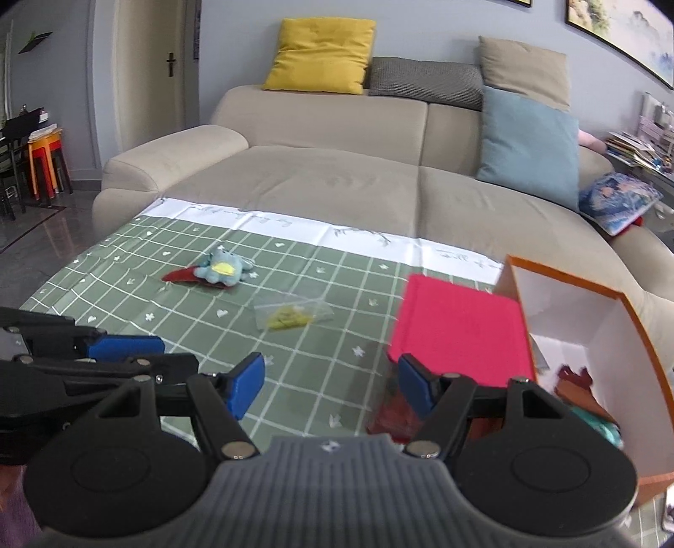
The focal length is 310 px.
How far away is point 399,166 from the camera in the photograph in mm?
994

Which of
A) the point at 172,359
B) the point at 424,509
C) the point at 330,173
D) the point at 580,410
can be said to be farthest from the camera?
the point at 330,173

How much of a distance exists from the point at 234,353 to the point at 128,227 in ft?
1.50

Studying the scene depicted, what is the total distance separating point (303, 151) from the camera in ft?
3.49

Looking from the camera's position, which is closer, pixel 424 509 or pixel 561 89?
pixel 424 509

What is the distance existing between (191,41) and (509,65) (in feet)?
8.49

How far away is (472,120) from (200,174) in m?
1.00

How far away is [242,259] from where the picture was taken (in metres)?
0.46

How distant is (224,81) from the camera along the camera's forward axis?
1.33 meters

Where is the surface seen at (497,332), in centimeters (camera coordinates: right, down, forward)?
(13.5, 3.9, 23.2)

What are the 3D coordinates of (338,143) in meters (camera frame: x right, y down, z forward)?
(0.023, -0.551, 1.158)

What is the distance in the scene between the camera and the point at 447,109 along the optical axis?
1045mm

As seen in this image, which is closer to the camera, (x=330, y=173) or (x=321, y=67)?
(x=330, y=173)

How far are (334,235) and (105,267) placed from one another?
425mm

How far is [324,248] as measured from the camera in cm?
54.3

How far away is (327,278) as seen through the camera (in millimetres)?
473

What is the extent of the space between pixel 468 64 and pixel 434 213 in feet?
2.87

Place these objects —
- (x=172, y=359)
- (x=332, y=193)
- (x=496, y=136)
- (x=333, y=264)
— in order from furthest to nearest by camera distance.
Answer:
(x=496, y=136) > (x=332, y=193) > (x=333, y=264) > (x=172, y=359)

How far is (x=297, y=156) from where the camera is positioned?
98.9cm

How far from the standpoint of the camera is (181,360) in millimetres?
162

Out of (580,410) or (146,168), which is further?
(146,168)

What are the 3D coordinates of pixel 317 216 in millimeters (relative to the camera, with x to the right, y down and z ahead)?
(-31, -142, 654)

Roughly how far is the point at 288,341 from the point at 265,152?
0.89 m
